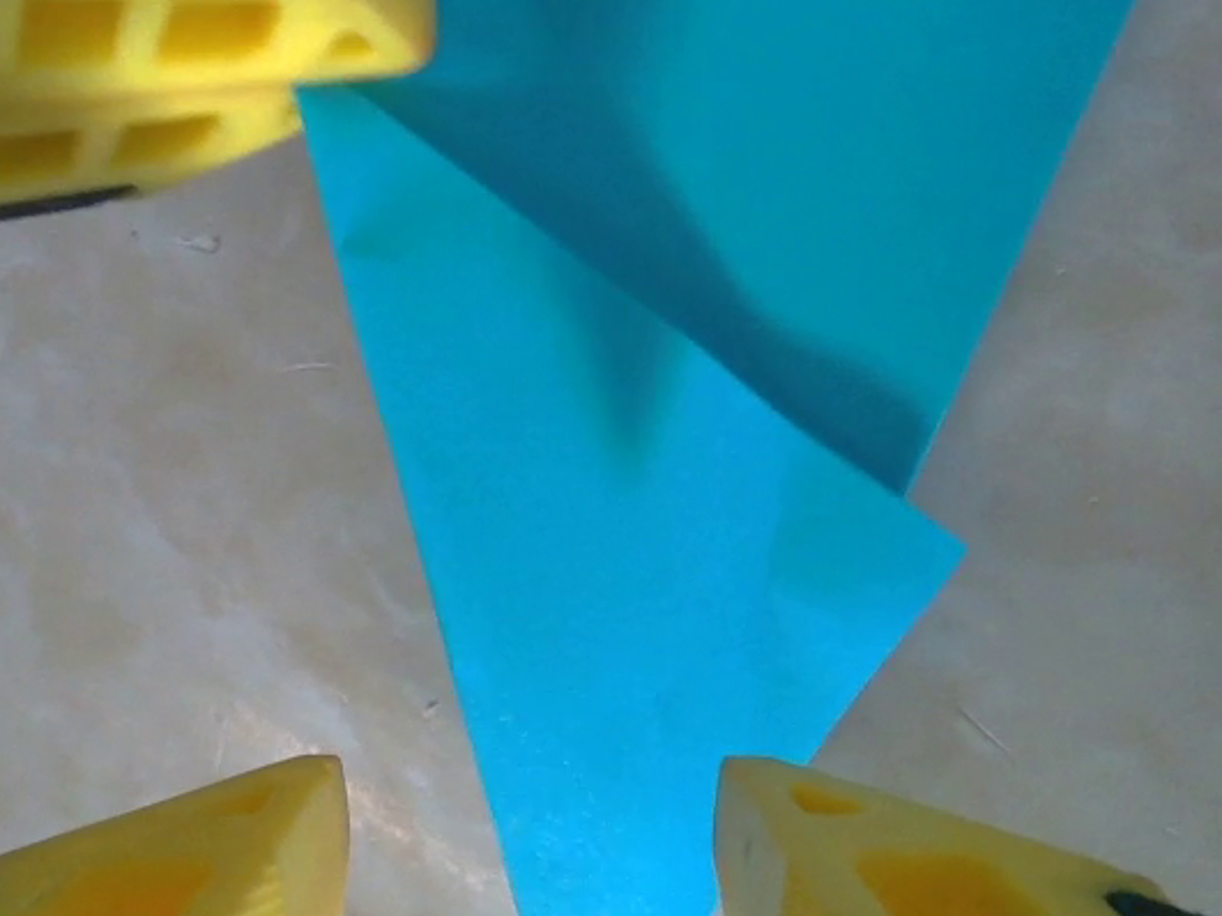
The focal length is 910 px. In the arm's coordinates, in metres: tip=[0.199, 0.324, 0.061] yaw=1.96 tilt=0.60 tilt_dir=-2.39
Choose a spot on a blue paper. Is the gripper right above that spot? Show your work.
Blue paper: pixel (673, 588)
Going straight down, the gripper lands at: (605, 722)
Offset right in the picture ≈ 0.012 m
Offset up in the picture ≈ 0.020 m
Picture right, in the arm's axes = (cos(yaw), sin(yaw)) = (cos(1.96), sin(1.96)) = (-0.379, 0.925)
Picture up, in the arm's axes = (-sin(yaw), cos(yaw)) = (-0.925, -0.379)
Move = offset right × picture right + offset up × picture up = 0.012 × (-0.379, 0.925) + 0.020 × (-0.925, -0.379) = (-0.023, 0.004) m
Target = tip + move = (0.199, 0.324) + (-0.023, 0.004) = (0.176, 0.328) m
Distance to move = √((-0.023)² + 0.004²) = 0.023 m
Lined up (within 0.02 m)? 0.023 ≥ 0.02, so no
